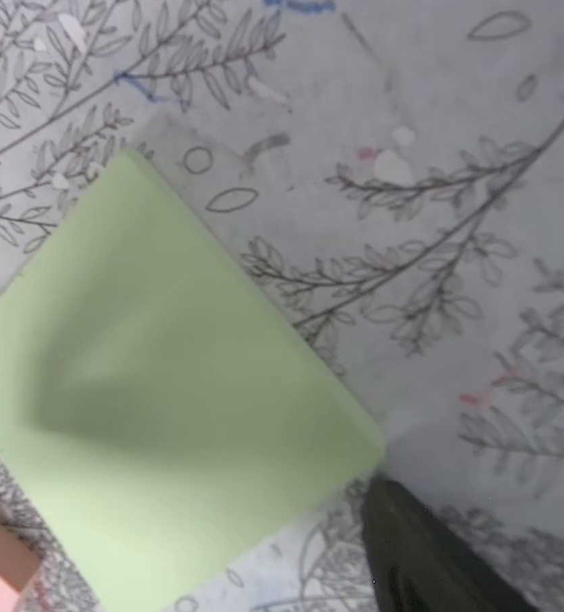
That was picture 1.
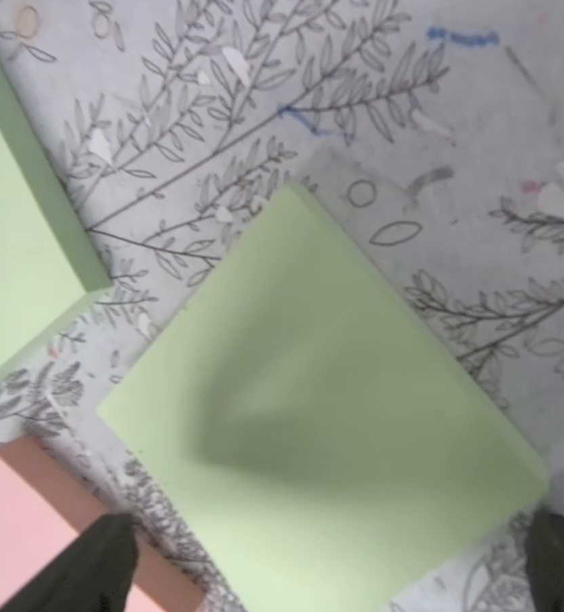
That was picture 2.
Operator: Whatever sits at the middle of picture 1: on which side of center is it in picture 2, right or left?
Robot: right
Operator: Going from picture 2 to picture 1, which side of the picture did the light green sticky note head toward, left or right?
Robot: left
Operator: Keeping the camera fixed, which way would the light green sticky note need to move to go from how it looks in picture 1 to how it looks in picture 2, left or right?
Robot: right
